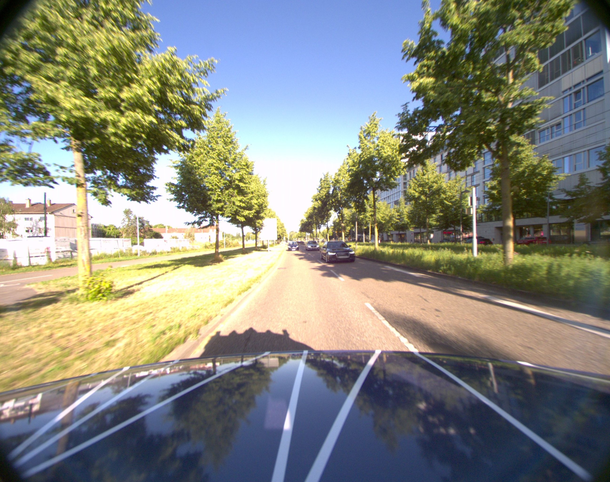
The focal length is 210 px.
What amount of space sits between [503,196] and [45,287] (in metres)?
16.7

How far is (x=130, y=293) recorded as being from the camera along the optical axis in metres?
7.34

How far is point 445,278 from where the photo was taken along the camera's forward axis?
741 cm

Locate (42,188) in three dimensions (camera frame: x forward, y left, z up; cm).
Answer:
(570, 702, 145)

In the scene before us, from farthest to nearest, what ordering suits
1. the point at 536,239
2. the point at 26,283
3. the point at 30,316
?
1. the point at 536,239
2. the point at 26,283
3. the point at 30,316

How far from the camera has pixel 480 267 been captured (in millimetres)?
6393

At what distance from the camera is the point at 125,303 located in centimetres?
621

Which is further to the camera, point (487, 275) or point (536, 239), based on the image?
point (536, 239)

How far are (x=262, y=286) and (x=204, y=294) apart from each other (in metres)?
2.03

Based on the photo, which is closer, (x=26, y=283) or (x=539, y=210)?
(x=26, y=283)

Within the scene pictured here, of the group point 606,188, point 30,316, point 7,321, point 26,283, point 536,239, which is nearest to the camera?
point 7,321

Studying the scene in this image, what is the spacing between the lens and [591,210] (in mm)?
20357

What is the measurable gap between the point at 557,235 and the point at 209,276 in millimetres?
51425

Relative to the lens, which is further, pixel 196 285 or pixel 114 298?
pixel 196 285

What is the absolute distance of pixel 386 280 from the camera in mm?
8223

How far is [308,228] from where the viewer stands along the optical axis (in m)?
65.2

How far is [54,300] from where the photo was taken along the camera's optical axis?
21.2 feet

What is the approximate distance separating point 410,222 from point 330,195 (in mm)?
40306

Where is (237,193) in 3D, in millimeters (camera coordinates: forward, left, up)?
(16420, 5301, 3789)

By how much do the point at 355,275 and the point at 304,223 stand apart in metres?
56.7

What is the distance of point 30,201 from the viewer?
52.0m

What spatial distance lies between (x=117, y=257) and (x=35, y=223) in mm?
54782

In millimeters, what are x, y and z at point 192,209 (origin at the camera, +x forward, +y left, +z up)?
(14470, 7692, 2315)
